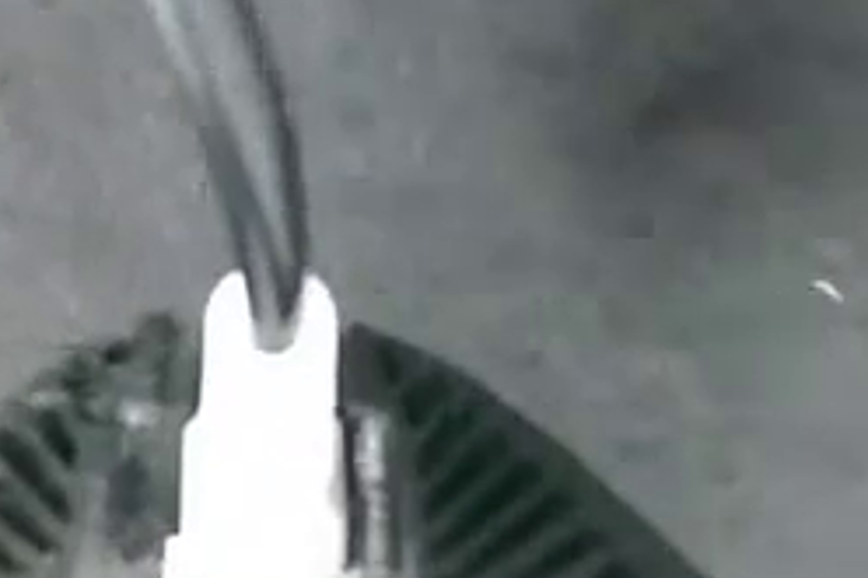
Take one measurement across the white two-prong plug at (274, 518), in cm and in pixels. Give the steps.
Actual size ≈ 1.2 cm
Edges: (180, 518), (344, 518)
Size in pixels = 344 − 180 = 164 px
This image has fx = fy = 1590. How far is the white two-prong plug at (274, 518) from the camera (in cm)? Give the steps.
Distance = focal length × actual size ÷ size in pixels = 1590 × 1.2 ÷ 164 = 11.6 cm
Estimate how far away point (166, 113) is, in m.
0.162
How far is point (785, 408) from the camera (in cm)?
18.2
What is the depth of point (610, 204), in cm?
16.4
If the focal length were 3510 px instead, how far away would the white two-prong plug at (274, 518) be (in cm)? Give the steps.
Distance = focal length × actual size ÷ size in pixels = 3510 × 1.2 ÷ 164 = 25.7 cm
